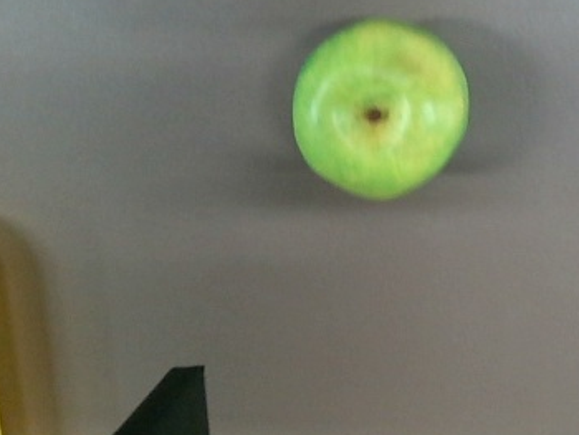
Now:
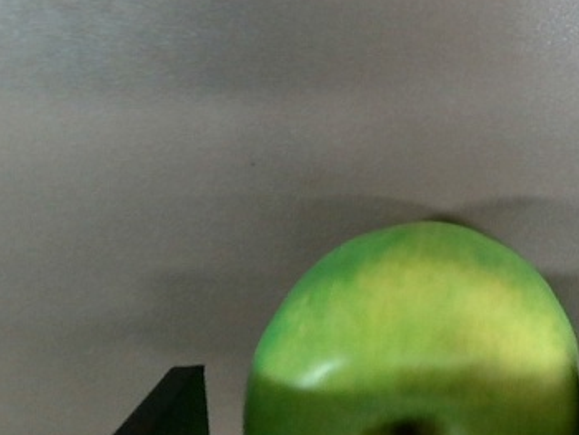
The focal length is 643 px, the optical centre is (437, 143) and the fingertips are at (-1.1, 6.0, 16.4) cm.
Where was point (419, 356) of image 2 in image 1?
[383, 63]
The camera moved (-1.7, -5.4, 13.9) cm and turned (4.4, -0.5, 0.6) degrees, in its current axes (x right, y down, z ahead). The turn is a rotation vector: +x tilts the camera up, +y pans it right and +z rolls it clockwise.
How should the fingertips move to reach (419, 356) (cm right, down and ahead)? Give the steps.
Same point in image 1: (383, 63)
Lens distortion: small
With the camera's turn undone = (383, 63) rotated by (-4.4, 0.5, -0.6) degrees = (388, 113)
Shift in y = 113 - 356 = -243 px
Pixels from centre = 113 - 143 = -30 px
Depth = (focal length * move down - pixels from centre * move ahead) / shift = (643 * (-5.4) - (-30) * 13.9) / (-243) = (-3472.2 - (-417)) / (-243) = -3055.2 / (-243) = 12.6 cm
Right of the camera = (x - centre x) * depth / focal length = (419 - 437) * 12.6 / 643 = -0.4 cm
Down from the camera = (y - centre y) * depth / focal length = (356 - 143) * 12.6 / 643 = 4.2 cm
From the fingertips = (right, down, depth) - fingertips = (-0.4, 4.2, 12.6) - (-1.1, 6.0, 16.4) = (0.7, -1.8, -3.8) cm
Is that point where the fingertips would close? no
